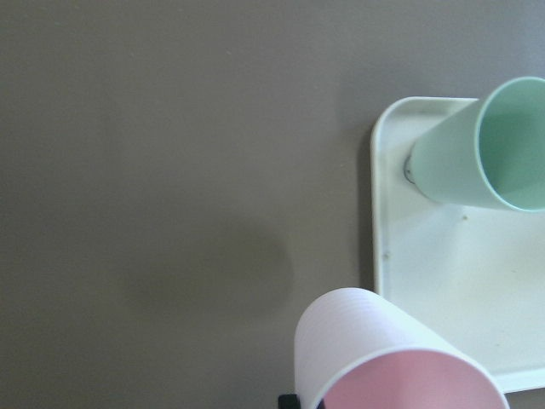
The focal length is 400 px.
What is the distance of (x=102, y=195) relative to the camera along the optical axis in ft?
0.826

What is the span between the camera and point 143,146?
0.847ft

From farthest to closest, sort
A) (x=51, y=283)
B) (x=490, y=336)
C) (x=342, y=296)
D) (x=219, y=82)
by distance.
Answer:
1. (x=490, y=336)
2. (x=219, y=82)
3. (x=51, y=283)
4. (x=342, y=296)

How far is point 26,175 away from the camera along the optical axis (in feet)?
0.798

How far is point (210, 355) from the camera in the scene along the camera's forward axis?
26.1 centimetres

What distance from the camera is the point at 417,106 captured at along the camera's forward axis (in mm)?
293

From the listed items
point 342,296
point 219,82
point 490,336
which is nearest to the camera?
point 342,296

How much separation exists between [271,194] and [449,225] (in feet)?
0.456

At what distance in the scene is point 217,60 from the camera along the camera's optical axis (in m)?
0.271

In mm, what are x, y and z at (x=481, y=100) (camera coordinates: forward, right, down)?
(224, 118, -60)

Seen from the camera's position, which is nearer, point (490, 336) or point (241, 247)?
point (241, 247)

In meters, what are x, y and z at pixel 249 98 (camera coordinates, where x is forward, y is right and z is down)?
(0.274, -0.016, -0.075)

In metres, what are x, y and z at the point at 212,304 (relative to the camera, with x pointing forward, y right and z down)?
(0.263, -0.040, 0.065)

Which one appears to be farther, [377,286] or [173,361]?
[377,286]

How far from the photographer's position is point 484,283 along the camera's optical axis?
30.4 centimetres

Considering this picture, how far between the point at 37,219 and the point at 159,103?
0.105 m

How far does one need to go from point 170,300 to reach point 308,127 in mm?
151

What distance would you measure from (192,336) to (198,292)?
0.028 meters

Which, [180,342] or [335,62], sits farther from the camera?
[335,62]

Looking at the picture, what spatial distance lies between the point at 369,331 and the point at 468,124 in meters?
0.137

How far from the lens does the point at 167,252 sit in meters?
0.258

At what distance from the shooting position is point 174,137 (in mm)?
262

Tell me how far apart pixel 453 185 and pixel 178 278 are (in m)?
0.183
